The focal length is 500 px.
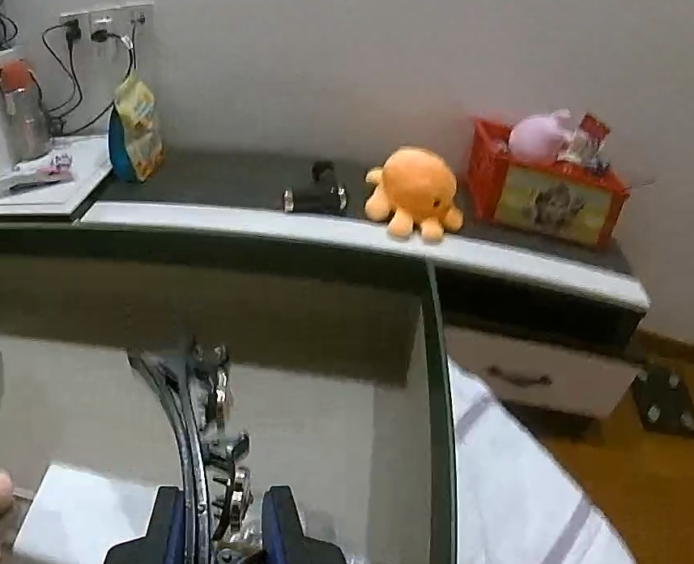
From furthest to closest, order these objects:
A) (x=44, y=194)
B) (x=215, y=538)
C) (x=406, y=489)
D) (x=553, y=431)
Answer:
(x=553, y=431) > (x=44, y=194) > (x=406, y=489) > (x=215, y=538)

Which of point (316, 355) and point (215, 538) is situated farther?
point (316, 355)

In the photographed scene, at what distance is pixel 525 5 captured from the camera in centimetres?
93.6

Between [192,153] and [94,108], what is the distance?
0.283 metres

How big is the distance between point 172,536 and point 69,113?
130.6 cm

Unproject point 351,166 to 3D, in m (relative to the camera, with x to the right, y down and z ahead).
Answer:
(0.018, -0.267, 1.144)

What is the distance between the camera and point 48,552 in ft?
0.386

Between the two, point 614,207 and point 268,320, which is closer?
point 268,320

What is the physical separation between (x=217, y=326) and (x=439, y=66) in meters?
1.004

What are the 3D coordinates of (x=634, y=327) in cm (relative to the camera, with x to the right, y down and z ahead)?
(63.2, 6.2, 95.4)

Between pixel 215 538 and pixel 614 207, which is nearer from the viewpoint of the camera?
pixel 215 538

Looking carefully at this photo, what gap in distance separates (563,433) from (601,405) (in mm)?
122

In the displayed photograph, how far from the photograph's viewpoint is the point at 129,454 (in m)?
0.177

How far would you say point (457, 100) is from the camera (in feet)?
3.570

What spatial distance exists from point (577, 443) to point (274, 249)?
1136mm

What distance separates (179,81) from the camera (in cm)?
107.8

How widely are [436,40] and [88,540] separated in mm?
1117

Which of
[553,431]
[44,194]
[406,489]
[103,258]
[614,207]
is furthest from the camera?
[553,431]

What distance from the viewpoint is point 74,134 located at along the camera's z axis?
3.709 feet

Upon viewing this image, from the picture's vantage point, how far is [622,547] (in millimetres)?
175

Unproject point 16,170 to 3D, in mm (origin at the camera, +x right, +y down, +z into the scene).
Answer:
(-750, -302, 978)

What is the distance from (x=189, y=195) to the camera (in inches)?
38.55

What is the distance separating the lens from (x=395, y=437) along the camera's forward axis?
7.84 inches
